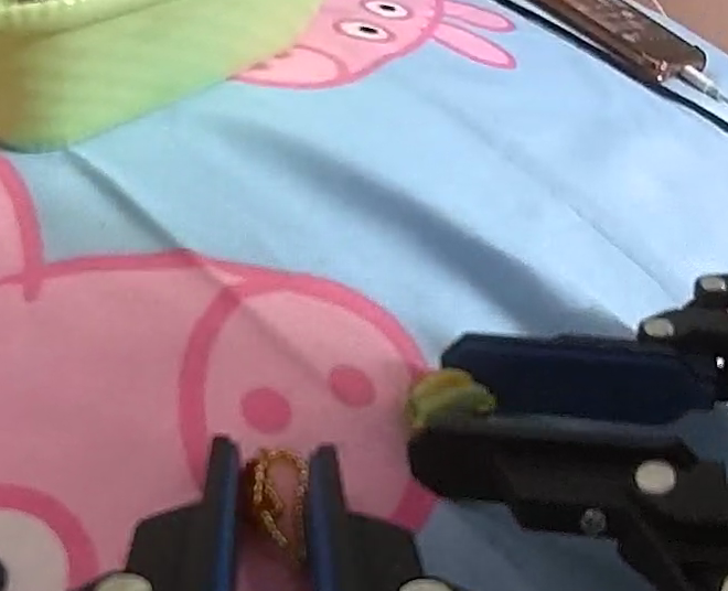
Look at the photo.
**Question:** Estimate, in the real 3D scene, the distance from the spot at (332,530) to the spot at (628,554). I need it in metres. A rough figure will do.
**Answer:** 0.05 metres

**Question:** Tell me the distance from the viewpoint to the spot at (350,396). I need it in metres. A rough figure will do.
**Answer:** 0.14 metres

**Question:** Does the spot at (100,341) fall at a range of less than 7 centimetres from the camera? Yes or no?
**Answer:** no

